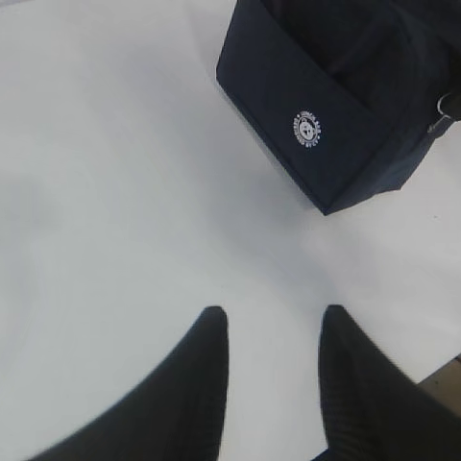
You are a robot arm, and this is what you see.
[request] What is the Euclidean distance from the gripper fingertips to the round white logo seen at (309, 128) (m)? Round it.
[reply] around 0.34 metres
